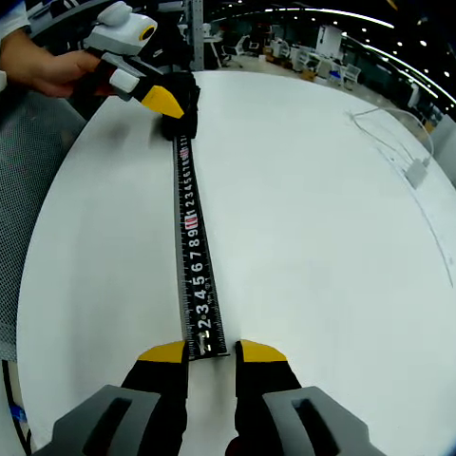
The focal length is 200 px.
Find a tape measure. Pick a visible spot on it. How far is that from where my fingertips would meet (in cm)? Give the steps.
Where the fingertips would meet: pixel (218, 332), depth ~ 12.5 cm
Tape measure: pixel (202, 323), depth ~ 12.1 cm
Ahead = object depth - fingertip depth = 12.1 - 12.5 = -0.4 cm
Right of the fingertips ~ -1.0 cm
Down from the fingertips ~ -0.9 cm
Straight-line distance = sqrt(ahead**2 + right**2 + down**2) = sqrt((-0.4)**2 + (-1.0)**2 + (-0.9)**2) = 1.4 cm
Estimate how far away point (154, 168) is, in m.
0.207
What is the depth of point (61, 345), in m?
0.114
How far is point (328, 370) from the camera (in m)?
0.114
